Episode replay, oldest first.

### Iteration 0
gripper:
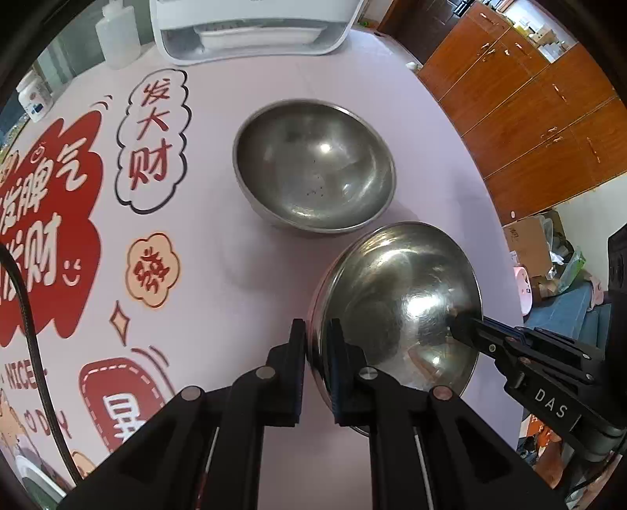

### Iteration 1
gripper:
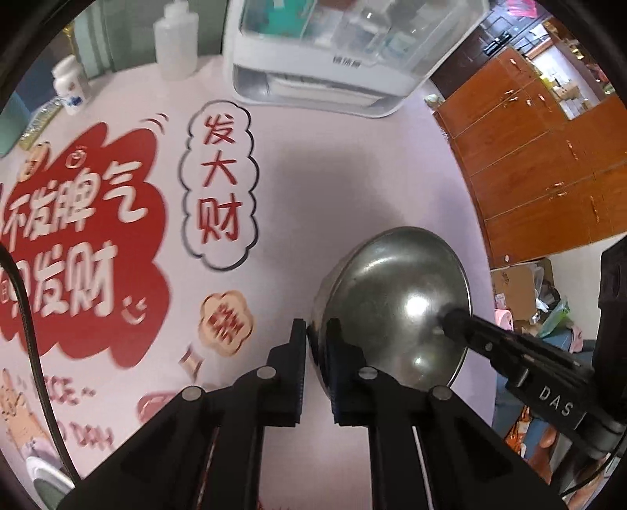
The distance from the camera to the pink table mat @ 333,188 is 10.6 inches.
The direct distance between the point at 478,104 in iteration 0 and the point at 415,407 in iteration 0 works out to 72.9 inches.
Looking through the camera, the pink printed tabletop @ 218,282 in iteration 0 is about 6.7 inches away.
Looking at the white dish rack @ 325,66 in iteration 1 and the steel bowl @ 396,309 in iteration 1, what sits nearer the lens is the steel bowl.
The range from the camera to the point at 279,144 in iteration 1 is 10.2 inches.
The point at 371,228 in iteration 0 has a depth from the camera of 8.0 inches.
